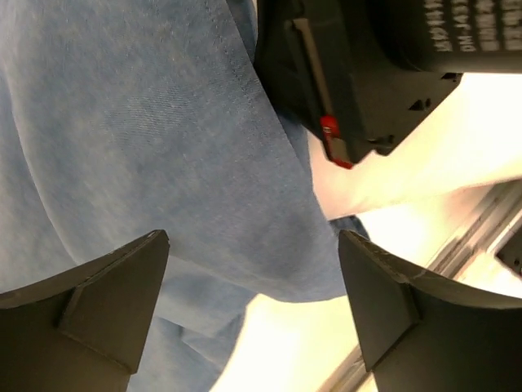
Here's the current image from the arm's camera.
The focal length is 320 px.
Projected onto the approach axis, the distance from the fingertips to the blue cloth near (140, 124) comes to 0.050 m.
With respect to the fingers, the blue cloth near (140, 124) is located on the left.
